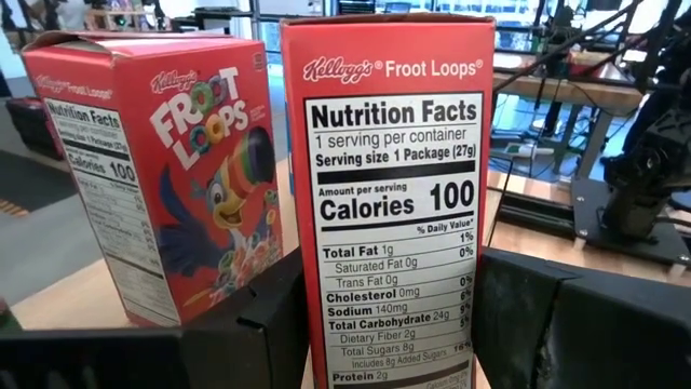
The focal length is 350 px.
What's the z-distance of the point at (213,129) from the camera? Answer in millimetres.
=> 135 millimetres
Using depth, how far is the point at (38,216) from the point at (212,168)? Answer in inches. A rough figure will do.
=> 96 inches
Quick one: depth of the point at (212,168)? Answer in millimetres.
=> 138 millimetres
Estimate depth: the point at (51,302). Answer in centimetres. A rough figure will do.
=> 18 centimetres
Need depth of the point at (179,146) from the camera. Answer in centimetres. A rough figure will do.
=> 12 centimetres
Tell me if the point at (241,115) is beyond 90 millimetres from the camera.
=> yes
